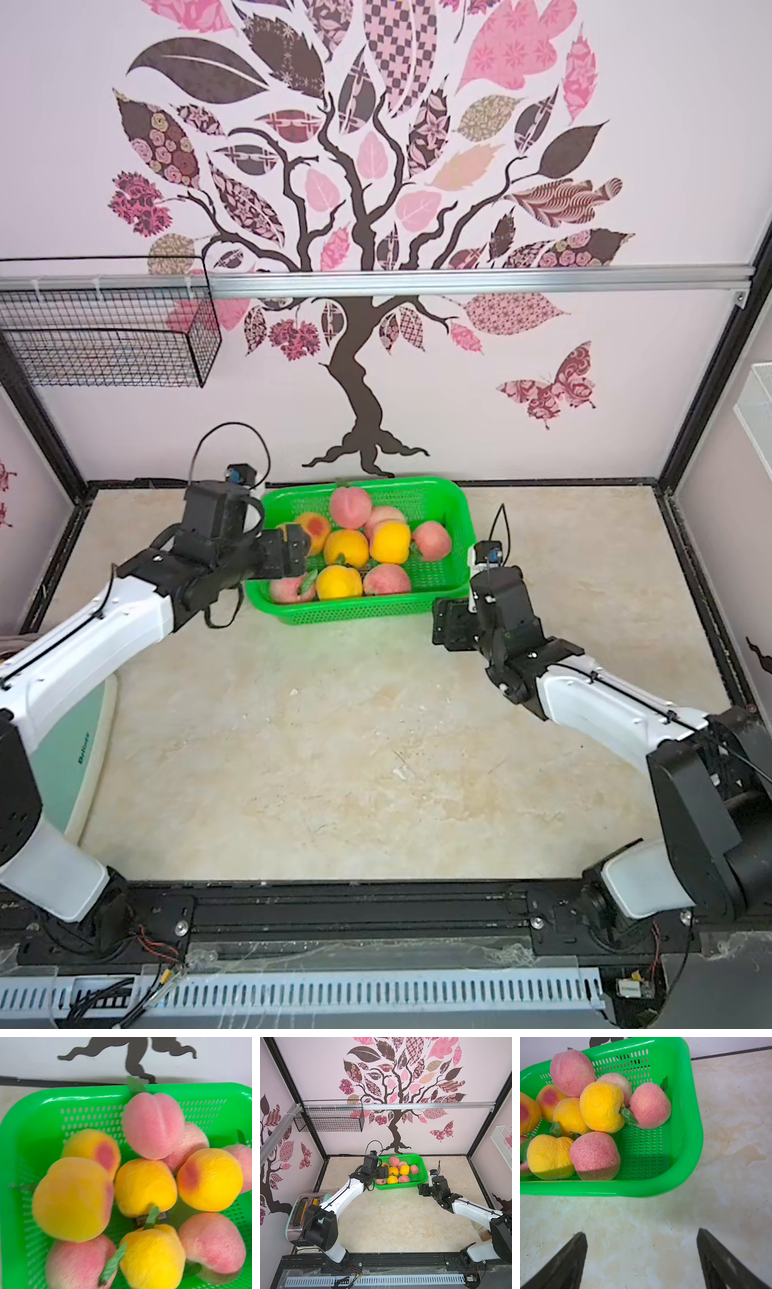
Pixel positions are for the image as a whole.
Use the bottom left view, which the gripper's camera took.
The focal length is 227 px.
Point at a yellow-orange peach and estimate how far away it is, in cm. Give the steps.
Pixel: (73, 1198)
Opposite edges: (34, 1190), (112, 1207)
Size in the image = √((112 - 34)² + (1207 - 1190)²) = 80 px
Actual size ≈ 6.8 cm
Depth = focal length × actual size / size in the image = 227 × 6.8 / 80 = 19.3 cm
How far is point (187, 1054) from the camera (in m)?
0.414
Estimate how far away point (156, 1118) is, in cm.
24.1
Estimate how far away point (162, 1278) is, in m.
0.222
